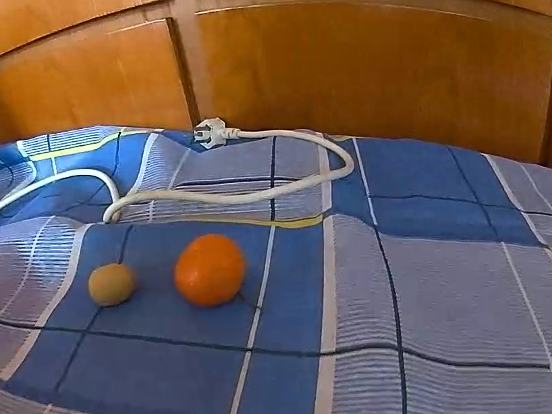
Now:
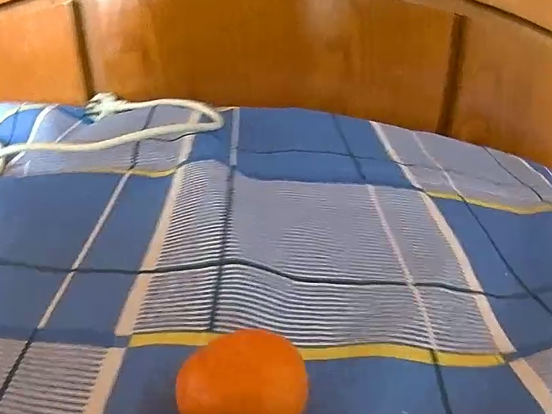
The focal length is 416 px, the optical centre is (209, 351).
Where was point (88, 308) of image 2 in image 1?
[277, 397]
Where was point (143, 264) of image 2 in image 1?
[321, 344]
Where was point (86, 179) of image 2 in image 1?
[230, 231]
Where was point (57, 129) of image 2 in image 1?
[169, 160]
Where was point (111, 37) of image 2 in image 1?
[214, 57]
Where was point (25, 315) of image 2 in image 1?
[207, 402]
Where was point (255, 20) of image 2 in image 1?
[365, 44]
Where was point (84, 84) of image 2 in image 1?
[187, 106]
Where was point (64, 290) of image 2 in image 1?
[245, 374]
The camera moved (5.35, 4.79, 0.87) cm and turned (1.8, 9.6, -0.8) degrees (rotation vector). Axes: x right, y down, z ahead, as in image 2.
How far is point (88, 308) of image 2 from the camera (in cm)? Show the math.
Same point in image 1: (277, 397)
Lens distortion: small
Corrected for the turn = (277, 397) rotated by (-1.8, -9.6, 0.8) degrees = (206, 410)
Parallax in x = 206 - 88 = 118 px
Pixels from centre = 206 - 209 = -3 px
Depth = (focal length · move right - pixels from centre · move ahead) / parallax = (416 · 5.35 - (-3) · 0.87) / 118 = (2225.6 - (-2.61)) / 118 = 2228.21 / 118 = 18.9 cm
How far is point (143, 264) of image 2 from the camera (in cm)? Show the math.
Same point in image 1: (321, 344)
Lens distortion: small
Corrected for the turn = (321, 344) rotated by (-1.8, -9.6, 0.8) degrees = (249, 358)
Parallax in x = 249 - 143 = 106 px
Pixels from centre = 249 - 209 = 40 px
Depth = (focal length · move right - pixels from centre · move ahead) / parallax = (416 · 5.35 - 40 · 0.87) / 106 = (2225.6 - 34.8) / 106 = 2190.8 / 106 = 20.7 cm
